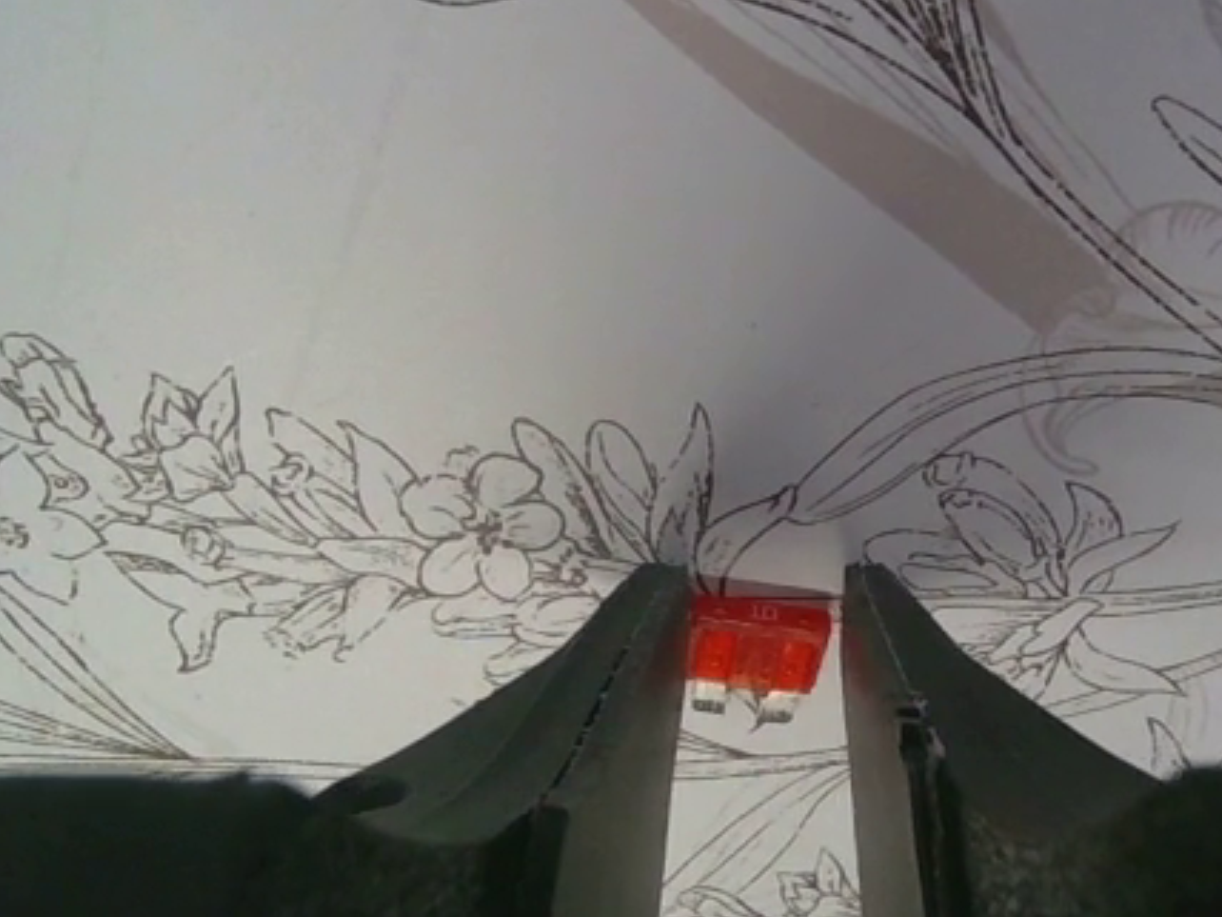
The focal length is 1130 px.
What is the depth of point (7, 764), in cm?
16.2
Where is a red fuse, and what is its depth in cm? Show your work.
Pixel: (760, 647)
Endpoints: (753, 693), (764, 597)
Apparent span = √((764 − 753)² + (693 − 597)²) = 97 px
True span ≈ 1.3 cm
Depth = focal length × true span ÷ apparent span = 1130 × 1.3 ÷ 97 = 15.1 cm
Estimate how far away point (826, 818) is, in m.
0.171
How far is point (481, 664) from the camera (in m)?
0.157
